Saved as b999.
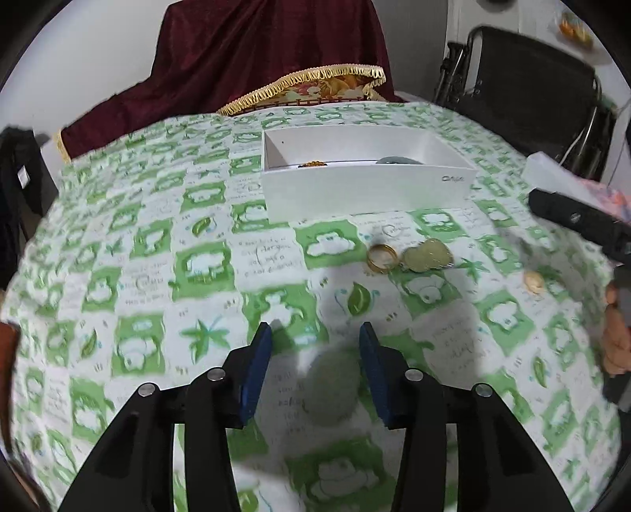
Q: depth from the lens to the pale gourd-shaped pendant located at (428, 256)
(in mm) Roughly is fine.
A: About 162mm
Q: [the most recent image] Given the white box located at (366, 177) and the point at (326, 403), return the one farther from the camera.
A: The white box located at (366, 177)
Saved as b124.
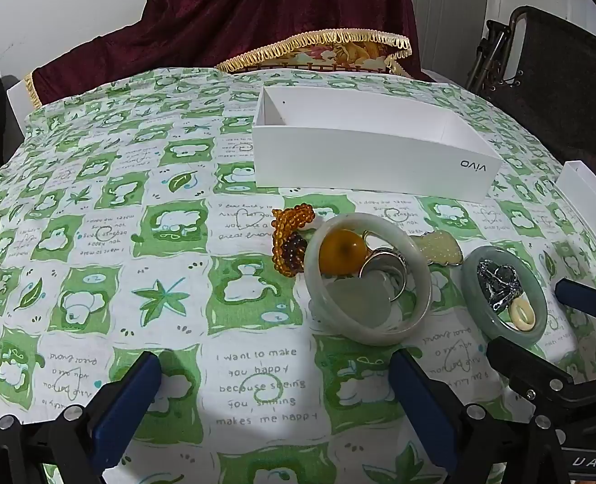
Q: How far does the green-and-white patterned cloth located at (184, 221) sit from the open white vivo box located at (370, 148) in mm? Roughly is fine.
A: About 124mm
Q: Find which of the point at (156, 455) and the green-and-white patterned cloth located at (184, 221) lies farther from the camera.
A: The green-and-white patterned cloth located at (184, 221)
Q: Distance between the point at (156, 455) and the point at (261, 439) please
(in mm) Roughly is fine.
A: About 43mm
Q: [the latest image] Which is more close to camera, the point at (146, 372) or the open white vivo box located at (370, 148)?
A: The point at (146, 372)
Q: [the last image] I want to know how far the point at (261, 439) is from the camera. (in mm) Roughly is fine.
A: About 84mm
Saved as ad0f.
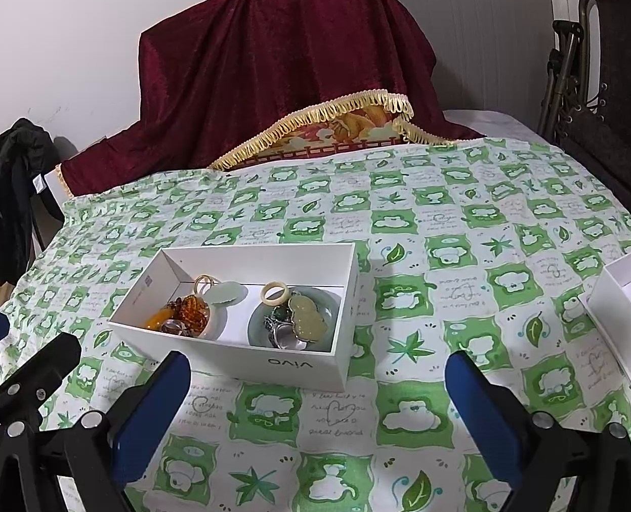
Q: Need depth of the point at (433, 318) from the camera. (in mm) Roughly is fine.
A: About 208mm
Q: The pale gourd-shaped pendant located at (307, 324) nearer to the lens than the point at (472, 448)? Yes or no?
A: No
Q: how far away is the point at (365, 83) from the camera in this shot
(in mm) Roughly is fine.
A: About 401mm
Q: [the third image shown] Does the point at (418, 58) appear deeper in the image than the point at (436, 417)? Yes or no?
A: Yes
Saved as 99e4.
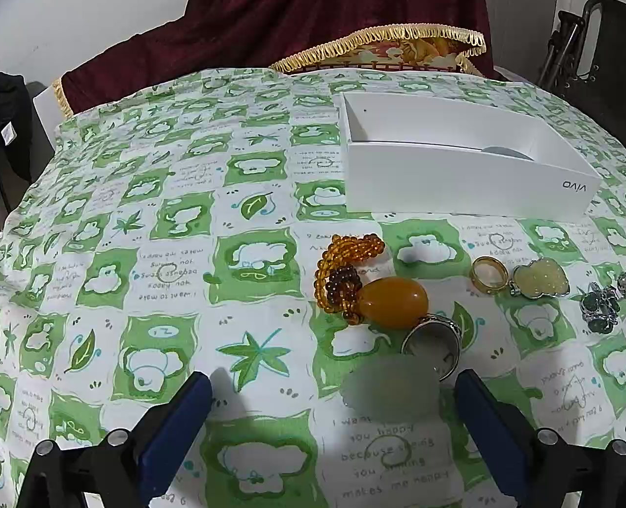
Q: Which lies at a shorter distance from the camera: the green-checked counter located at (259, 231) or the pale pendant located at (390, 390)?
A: The pale pendant
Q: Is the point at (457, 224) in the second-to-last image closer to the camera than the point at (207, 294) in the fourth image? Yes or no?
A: No
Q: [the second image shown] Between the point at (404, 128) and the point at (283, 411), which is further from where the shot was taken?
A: The point at (404, 128)
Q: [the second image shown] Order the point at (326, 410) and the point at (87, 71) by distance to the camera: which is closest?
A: The point at (326, 410)
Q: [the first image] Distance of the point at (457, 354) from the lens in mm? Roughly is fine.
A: About 115mm
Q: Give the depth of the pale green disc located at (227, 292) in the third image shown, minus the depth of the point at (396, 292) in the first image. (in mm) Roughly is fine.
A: 122mm
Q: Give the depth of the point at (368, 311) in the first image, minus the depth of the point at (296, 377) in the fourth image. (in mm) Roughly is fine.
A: 25mm
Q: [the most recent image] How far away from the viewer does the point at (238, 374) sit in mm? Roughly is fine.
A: About 113mm
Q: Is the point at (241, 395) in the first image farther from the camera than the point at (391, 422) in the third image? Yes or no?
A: No
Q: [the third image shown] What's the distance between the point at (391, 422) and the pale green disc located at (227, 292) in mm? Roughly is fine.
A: About 175mm
